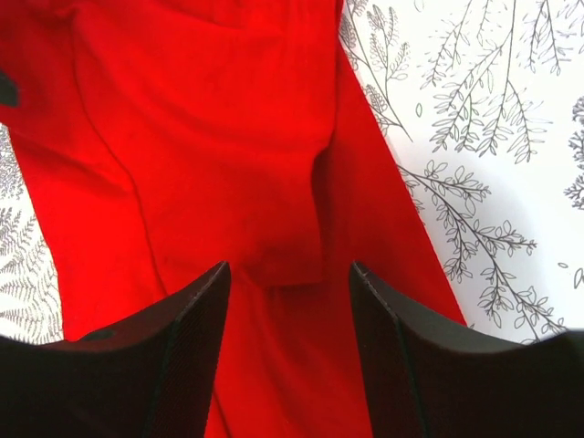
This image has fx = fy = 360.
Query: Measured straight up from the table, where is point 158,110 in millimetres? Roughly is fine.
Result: about 15mm
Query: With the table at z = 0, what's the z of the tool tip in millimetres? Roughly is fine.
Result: about 23mm
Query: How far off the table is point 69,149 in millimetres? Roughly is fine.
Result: about 23mm
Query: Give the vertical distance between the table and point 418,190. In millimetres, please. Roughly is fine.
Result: about 0mm
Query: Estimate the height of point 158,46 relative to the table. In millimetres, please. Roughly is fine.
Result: about 15mm
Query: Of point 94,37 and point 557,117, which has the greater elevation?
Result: point 94,37
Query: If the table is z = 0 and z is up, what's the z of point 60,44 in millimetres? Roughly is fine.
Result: about 23mm
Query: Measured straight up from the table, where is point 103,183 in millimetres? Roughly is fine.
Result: about 16mm
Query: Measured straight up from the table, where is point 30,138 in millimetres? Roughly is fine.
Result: about 30mm
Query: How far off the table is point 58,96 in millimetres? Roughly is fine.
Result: about 24mm
